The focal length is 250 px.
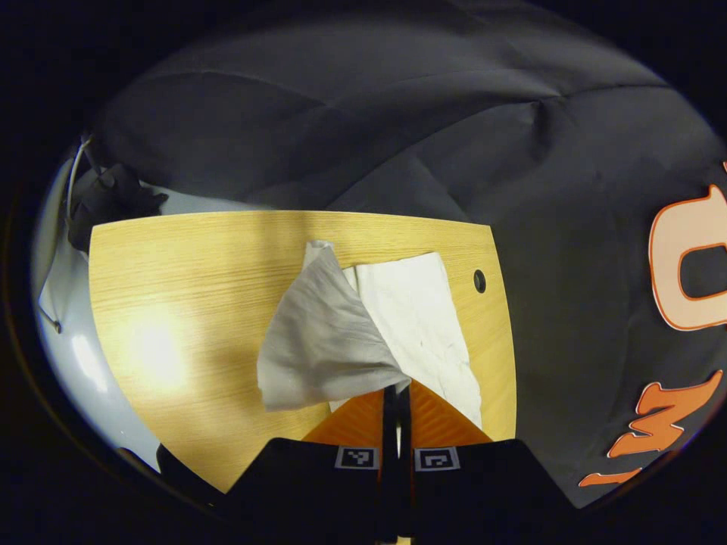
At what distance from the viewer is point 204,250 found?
232mm

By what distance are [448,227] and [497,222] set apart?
19.5 cm

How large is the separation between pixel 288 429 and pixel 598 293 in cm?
64.5

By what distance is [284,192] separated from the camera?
0.722m

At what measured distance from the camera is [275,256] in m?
0.283

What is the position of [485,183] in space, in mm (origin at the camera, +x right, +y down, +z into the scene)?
(294, -256, 508)

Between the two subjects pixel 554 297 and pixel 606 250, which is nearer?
pixel 606 250

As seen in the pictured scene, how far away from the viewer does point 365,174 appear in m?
0.635

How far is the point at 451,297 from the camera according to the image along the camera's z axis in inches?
17.37

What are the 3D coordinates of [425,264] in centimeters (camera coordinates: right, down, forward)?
(10.9, -1.6, 41.3)

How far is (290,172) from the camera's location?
0.620 meters

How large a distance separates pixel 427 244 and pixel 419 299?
0.398ft

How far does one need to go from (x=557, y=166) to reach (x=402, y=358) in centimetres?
55.0

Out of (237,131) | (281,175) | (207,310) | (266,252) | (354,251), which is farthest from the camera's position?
(281,175)

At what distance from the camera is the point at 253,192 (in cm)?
70.6

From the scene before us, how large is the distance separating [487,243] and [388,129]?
1.343ft

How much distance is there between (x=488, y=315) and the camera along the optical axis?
501 mm

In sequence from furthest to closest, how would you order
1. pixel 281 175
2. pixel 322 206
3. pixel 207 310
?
pixel 322 206 → pixel 281 175 → pixel 207 310

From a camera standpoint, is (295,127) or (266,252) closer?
(266,252)

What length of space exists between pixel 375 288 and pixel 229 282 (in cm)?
19.6

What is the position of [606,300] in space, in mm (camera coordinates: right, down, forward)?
(523, 68, 324)

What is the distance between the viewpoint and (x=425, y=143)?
0.490 meters
